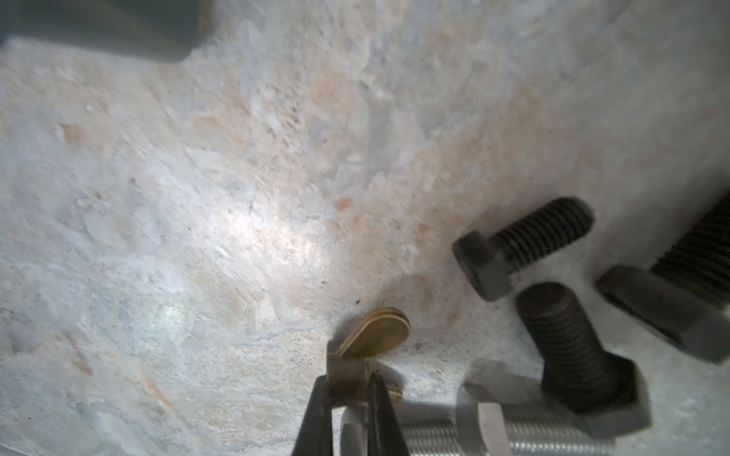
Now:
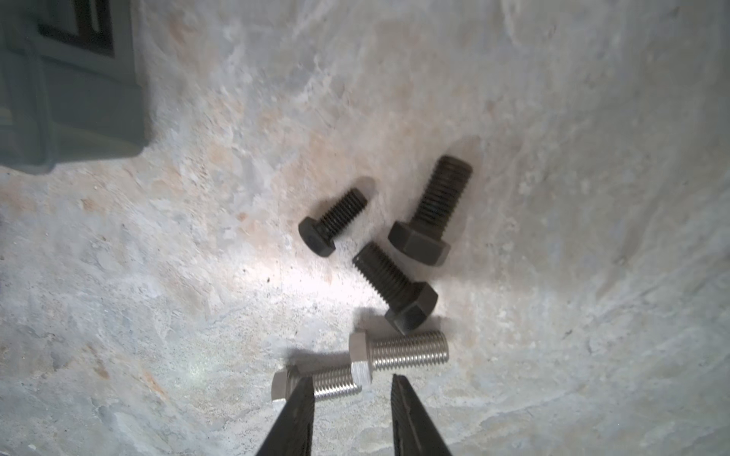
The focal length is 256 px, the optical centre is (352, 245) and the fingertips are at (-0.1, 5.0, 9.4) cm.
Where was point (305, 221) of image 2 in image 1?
[472, 238]
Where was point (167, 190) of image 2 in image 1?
[220, 136]
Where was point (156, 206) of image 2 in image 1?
[195, 159]
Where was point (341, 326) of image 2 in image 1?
[446, 376]
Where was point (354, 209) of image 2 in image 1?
[565, 234]
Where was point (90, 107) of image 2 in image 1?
out of view
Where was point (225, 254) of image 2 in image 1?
[299, 254]
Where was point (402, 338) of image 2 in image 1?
[542, 413]
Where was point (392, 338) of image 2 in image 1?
[524, 409]
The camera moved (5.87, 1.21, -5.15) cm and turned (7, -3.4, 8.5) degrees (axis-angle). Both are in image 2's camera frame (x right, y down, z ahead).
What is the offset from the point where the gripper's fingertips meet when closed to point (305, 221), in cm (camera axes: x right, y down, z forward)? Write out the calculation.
In image 1: (472, 238)
Lens distortion: small
Corrected for the turn = (472, 238) rotated by (-7, 3.4, -8.5) degrees = (491, 250)
Parallax in x = 491 − 305 = 186 px
Pixels from centre = 491 − 352 = 139 px
Depth = (focal length × move right − pixels from centre × move ahead) ÷ parallax = (256 × 5.87 − 139 × (-5.15)) ÷ 186 = (1502.72 − (-715.85)) ÷ 186 = 2218.57 ÷ 186 = 11.9 cm
Right of the camera = (x − centre x) × depth ÷ focal length = (305 − 352) × 11.9 ÷ 256 = -2.2 cm
Down from the camera = (y − centre y) × depth ÷ focal length = (221 − 245) × 11.9 ÷ 256 = -1.1 cm
From the fingertips = (right, down, depth) − fingertips = (-2.2, -1.1, 11.9) − (-0.1, 5.0, 9.4) = (-2.1, -6.1, 2.5) cm
Between the fingers? no
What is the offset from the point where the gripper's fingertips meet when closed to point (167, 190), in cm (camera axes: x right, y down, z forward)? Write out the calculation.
In image 1: (220, 136)
Lens distortion: small
Corrected for the turn = (220, 136) rotated by (-7, 3.4, -8.5) degrees = (232, 192)
Parallax in x = 232 − 167 = 65 px
Pixels from centre = 232 − 352 = -120 px
Depth = (focal length × move right − pixels from centre × move ahead) ÷ parallax = (256 × 5.87 − (-120) × (-5.15)) ÷ 65 = (1502.72 − 618) ÷ 65 = 884.72 ÷ 65 = 13.6 cm
Right of the camera = (x − centre x) × depth ÷ focal length = (167 − 352) × 13.6 ÷ 256 = -9.8 cm
Down from the camera = (y − centre y) × depth ÷ focal length = (190 − 245) × 13.6 ÷ 256 = -2.9 cm
From the fingertips = (right, down, depth) − fingertips = (-9.8, -2.9, 13.6) − (-0.1, 5.0, 9.4) = (-9.7, -7.9, 4.2) cm
Between the fingers? no
